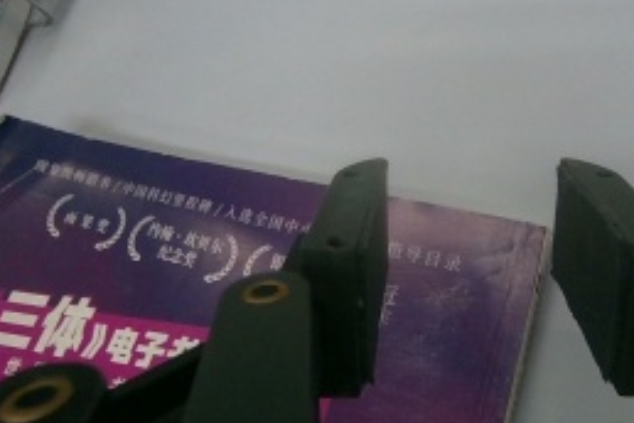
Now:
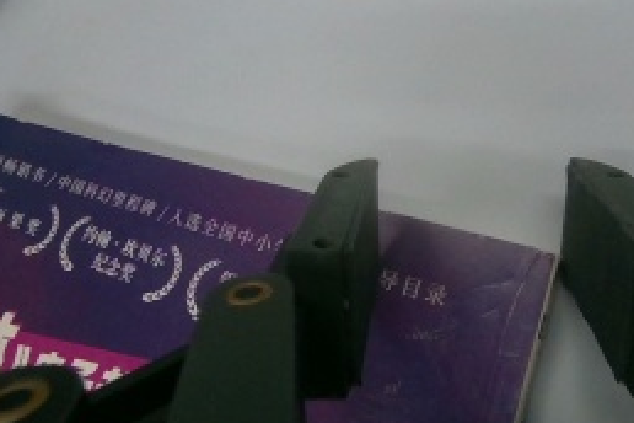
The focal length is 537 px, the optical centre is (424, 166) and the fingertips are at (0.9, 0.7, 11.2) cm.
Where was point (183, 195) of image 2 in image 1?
[234, 194]
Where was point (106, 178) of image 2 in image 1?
[166, 183]
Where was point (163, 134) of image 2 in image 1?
[210, 147]
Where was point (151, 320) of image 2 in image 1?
[213, 297]
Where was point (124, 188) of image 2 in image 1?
[182, 190]
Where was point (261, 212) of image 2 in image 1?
[305, 206]
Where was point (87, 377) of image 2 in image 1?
[159, 347]
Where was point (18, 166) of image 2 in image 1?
[87, 175]
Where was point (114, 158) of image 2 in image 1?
[172, 166]
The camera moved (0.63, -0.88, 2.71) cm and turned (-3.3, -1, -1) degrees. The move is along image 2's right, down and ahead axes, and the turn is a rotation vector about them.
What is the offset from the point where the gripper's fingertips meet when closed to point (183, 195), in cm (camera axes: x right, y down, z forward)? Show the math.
Same point in image 1: (234, 194)
Lens distortion: small
Without the rotation = (234, 194) rotated by (3.3, 1, 1) degrees = (245, 160)
Disparity in x = 245 − 183 = 62 px
Pixels from centre = 245 − 424 = -179 px
Depth = (focal length × move right − pixels from centre × move ahead) / disparity = (537 × 0.63 − (-179) × 2.71) / 62 = (338.31 − (-485.09)) / 62 = 823.4 / 62 = 13.3 cm
Right of the camera = (x − centre x) × depth / focal length = (183 − 424) × 13.3 / 537 = -6.0 cm
Down from the camera = (y − centre y) × depth / focal length = (195 − 166) × 13.3 / 537 = 0.7 cm
Offset = (right, down, depth) − fingertips = (-6.0, 0.7, 13.3) − (0.9, 0.7, 11.2) = (-6.9, 0.0, 2.1) cm
Is that point where the fingertips would close? no
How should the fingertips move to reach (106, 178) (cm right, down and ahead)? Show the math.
Same point in image 1: (166, 183)
Lens distortion: small
Without the rotation = (166, 183) rotated by (3.3, 1, 1) degrees = (177, 148)
Disparity in x = 177 − 106 = 71 px
Pixels from centre = 177 − 424 = -247 px
Depth = (focal length × move right − pixels from centre × move ahead) / disparity = (537 × 0.63 − (-247) × 2.71) / 71 = (338.31 − (-669.37)) / 71 = 1007.68 / 71 = 14.2 cm
Right of the camera = (x − centre x) × depth / focal length = (106 − 424) × 14.2 / 537 = -8.4 cm
Down from the camera = (y − centre y) × depth / focal length = (178 − 166) × 14.2 / 537 = 0.3 cm
Offset = (right, down, depth) − fingertips = (-8.4, 0.3, 14.2) − (0.9, 0.7, 11.2) = (-9.3, -0.4, 3.0) cm
Is that point where the fingertips would close? no
